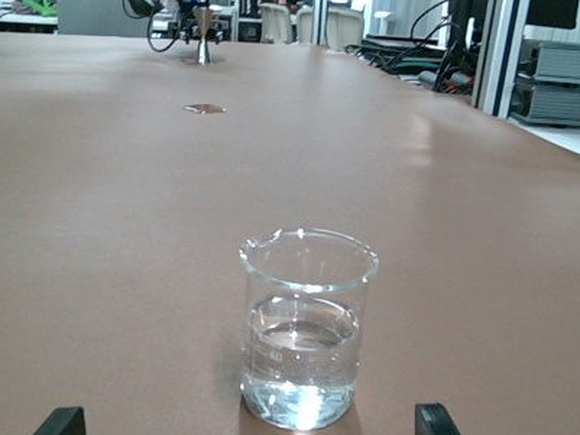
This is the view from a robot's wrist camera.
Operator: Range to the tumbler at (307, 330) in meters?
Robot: About 0.191 meters from the camera.
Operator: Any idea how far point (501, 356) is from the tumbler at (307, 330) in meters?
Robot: Straight line: 0.113 meters.
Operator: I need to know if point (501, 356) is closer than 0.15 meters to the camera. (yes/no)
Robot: no
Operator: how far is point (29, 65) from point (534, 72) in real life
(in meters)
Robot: The distance is about 0.884 meters.
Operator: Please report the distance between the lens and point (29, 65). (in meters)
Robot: Depth: 1.042 meters.
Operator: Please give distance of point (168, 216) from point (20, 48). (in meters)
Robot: Roughly 1.159 meters in a straight line.
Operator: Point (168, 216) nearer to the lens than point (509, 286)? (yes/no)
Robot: no
